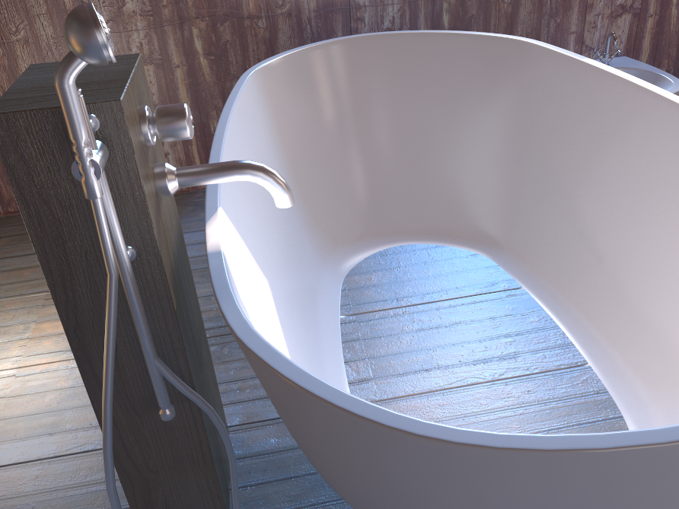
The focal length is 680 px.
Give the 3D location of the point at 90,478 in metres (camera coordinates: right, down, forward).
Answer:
(-0.59, 0.53, 1.62)

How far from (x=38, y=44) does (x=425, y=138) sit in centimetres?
151

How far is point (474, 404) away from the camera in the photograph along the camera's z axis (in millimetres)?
1723

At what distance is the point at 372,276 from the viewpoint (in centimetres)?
227

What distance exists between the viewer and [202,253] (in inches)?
97.9

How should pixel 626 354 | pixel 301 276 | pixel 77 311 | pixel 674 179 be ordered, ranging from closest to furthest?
1. pixel 77 311
2. pixel 674 179
3. pixel 626 354
4. pixel 301 276

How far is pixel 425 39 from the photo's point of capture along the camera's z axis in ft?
7.89

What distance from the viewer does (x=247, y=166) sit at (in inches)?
46.8

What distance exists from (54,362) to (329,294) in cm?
85

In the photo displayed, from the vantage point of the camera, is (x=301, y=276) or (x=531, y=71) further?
(x=531, y=71)

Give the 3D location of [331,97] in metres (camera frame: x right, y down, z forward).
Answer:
(-0.03, -0.56, 2.40)

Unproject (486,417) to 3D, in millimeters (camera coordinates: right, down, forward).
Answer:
(368, 409, 1682)

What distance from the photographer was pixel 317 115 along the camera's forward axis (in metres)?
2.37

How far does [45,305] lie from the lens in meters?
2.27

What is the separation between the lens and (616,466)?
2.57ft

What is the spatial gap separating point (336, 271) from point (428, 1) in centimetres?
121

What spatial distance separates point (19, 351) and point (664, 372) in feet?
5.96

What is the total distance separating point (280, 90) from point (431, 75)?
1.85ft

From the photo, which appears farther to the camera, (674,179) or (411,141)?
(411,141)

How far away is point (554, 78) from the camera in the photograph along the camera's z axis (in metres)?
2.10

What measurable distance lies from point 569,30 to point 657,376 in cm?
175

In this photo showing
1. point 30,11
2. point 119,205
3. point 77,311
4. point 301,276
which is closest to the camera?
point 119,205

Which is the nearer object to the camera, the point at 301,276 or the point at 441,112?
the point at 301,276
